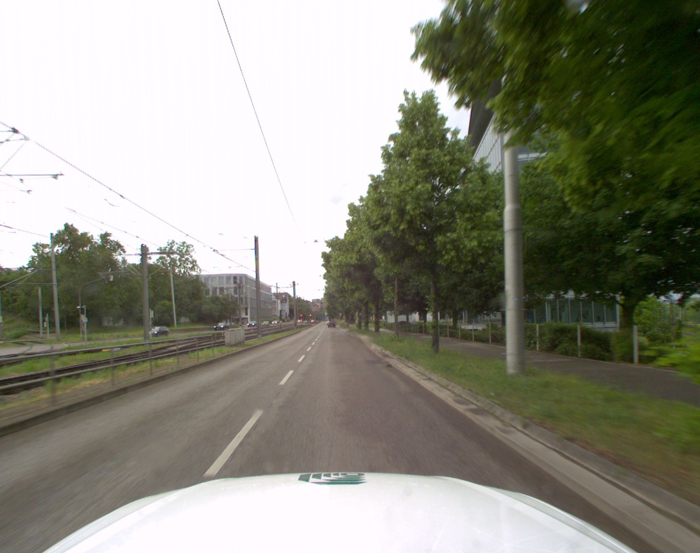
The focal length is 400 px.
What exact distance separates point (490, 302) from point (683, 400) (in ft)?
66.3

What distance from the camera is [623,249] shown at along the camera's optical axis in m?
11.3

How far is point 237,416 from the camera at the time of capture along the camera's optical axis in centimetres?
626

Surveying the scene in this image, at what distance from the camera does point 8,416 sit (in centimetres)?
576

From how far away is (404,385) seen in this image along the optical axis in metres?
9.21

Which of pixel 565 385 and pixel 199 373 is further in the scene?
pixel 199 373

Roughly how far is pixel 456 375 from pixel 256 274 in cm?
2385

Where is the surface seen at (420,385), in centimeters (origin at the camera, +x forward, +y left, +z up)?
(934, -163, -251)

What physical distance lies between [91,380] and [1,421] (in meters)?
4.75

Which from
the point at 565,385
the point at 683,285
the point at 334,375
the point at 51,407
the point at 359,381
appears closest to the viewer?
the point at 51,407

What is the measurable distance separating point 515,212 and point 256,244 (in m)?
23.8

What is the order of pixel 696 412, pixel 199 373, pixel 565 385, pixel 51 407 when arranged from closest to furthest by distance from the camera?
pixel 696 412, pixel 51 407, pixel 565 385, pixel 199 373

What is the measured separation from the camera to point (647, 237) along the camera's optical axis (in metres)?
11.4

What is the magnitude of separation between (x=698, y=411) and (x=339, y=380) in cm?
725

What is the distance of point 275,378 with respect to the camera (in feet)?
34.5

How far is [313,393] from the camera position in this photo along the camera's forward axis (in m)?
8.32

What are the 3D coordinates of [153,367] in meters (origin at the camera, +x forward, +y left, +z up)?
(12.98, 6.64, -3.00)

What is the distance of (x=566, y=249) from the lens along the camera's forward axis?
14.6m

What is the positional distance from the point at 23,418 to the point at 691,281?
18868 millimetres

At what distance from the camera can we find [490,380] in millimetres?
8304

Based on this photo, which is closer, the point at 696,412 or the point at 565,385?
the point at 696,412

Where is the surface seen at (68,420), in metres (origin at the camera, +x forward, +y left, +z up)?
(6.09, 4.60, -2.29)
